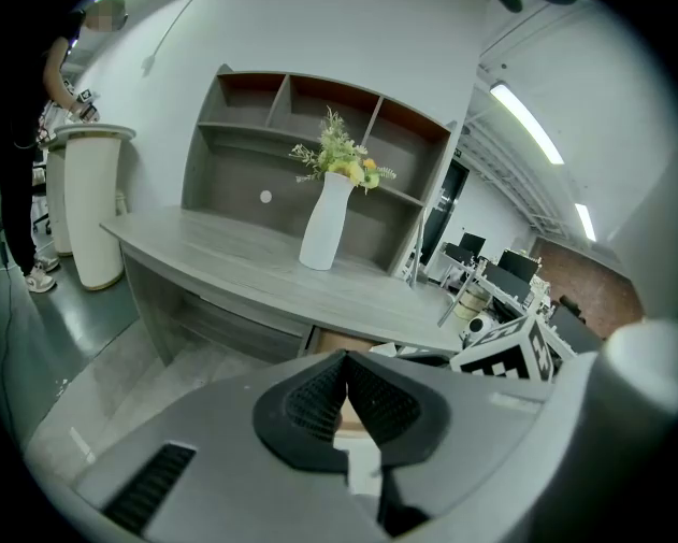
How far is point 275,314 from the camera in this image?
0.810 feet

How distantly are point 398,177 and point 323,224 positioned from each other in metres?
0.38

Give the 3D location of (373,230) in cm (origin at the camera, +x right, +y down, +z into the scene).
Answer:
(13.6, -16.2, 62.3)

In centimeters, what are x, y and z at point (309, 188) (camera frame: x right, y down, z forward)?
(-11.1, -31.6, 57.4)

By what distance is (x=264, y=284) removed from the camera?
0.29 meters

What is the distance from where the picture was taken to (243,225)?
544 millimetres

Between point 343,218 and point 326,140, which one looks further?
point 343,218

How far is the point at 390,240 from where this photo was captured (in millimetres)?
632

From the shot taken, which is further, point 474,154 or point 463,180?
point 463,180

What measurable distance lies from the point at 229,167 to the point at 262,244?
42.7 centimetres

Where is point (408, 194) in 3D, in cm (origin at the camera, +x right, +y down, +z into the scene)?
(26.6, -29.6, 55.5)

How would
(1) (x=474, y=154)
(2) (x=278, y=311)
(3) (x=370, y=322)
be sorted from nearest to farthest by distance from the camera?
(2) (x=278, y=311), (3) (x=370, y=322), (1) (x=474, y=154)

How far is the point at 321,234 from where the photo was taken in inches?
15.25

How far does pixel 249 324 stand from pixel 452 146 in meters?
1.14

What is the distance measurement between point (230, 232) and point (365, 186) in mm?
421

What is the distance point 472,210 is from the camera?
2.87 metres

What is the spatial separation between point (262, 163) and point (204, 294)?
1.723 ft

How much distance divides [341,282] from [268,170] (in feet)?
1.73

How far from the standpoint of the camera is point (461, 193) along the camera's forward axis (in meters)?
2.77

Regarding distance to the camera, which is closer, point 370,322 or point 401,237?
point 370,322

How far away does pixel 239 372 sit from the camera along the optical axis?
684 mm

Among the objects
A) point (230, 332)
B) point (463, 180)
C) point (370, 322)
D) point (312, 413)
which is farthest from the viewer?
point (463, 180)

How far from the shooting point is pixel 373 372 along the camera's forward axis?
0.08m
